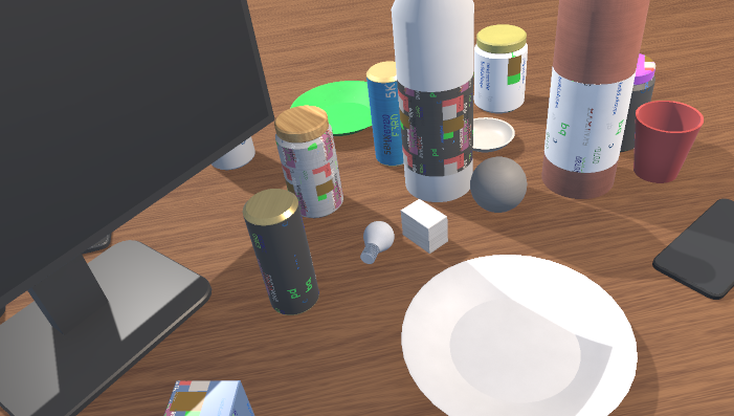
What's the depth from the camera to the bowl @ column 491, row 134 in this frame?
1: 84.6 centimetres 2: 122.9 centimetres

1

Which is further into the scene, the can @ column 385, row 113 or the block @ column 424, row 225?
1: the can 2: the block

1

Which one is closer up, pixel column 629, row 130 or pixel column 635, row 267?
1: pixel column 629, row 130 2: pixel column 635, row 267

2

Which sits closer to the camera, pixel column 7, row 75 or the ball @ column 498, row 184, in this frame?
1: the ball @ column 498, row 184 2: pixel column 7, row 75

2

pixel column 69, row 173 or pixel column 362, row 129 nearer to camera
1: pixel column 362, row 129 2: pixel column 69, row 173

2

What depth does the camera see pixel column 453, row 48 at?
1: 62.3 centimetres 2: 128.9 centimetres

1

